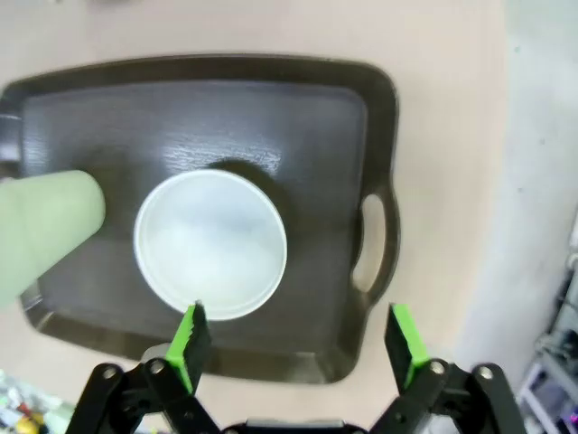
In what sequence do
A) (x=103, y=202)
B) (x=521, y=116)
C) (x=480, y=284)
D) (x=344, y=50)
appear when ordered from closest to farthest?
(x=344, y=50), (x=103, y=202), (x=521, y=116), (x=480, y=284)

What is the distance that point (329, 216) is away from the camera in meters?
0.277

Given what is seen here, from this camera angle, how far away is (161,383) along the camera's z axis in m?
0.087

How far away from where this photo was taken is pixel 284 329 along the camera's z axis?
1.015ft

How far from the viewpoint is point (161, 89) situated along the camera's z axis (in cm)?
24.5

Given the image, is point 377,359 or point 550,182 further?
point 550,182

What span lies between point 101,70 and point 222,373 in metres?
0.299

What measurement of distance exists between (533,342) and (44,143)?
2095 mm

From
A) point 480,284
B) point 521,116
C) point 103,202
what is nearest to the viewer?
point 103,202

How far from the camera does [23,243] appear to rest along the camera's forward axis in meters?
0.159

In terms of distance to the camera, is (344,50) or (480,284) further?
(480,284)

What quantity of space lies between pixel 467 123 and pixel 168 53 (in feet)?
0.870

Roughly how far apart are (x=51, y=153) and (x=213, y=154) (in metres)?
0.173

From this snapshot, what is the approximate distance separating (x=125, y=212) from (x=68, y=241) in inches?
2.69

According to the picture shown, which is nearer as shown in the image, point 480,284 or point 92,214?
point 92,214

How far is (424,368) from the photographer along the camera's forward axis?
9.6 cm

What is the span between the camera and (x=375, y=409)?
346 millimetres

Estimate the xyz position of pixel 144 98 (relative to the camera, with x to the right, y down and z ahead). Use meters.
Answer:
(-0.127, -0.107, 0.246)

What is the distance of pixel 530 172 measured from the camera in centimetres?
115.4

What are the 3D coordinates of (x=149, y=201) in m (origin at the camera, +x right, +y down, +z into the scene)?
(-0.102, -0.016, 0.217)

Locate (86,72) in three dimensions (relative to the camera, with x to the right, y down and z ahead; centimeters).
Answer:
(-17.7, -12.9, 22.0)

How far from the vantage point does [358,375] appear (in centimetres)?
33.0

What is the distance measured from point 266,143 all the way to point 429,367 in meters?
0.209
